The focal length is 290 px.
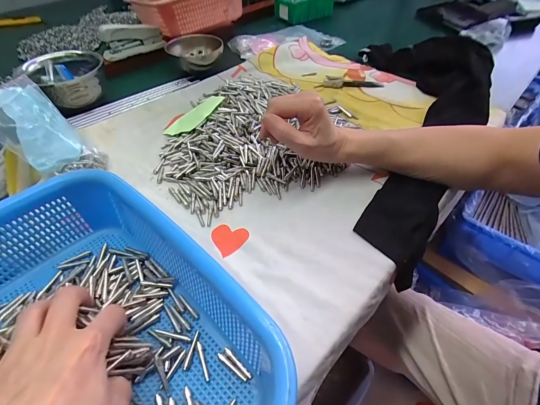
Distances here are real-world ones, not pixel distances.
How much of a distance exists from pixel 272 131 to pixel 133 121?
267 mm

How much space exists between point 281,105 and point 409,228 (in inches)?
7.23

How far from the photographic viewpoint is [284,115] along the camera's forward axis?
0.288m

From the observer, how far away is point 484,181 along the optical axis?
1.060 feet

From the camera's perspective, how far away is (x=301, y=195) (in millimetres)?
345

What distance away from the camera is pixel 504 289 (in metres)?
0.824

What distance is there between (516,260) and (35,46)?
1338 mm

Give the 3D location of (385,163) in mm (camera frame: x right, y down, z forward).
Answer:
(136, -46, 335)

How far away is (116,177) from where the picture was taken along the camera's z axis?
264mm

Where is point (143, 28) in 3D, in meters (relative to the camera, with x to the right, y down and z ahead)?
(-0.250, -0.345, 0.565)

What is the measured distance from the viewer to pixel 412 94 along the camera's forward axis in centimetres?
48.4

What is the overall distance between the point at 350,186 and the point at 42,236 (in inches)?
13.07

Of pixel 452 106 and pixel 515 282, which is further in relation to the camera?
pixel 515 282

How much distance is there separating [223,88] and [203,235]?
0.932 ft

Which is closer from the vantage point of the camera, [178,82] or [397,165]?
[397,165]

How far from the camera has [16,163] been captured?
316 millimetres

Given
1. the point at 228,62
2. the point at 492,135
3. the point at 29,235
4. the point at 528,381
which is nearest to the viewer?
the point at 29,235

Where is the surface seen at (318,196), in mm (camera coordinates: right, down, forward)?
(59, -7, 343)

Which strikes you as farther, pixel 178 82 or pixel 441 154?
pixel 178 82

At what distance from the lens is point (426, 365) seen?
0.473 meters

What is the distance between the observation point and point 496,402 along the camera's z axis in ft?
1.281

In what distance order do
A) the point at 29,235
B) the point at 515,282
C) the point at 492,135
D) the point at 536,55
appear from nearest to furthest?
the point at 29,235, the point at 492,135, the point at 536,55, the point at 515,282

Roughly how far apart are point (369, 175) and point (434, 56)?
314mm
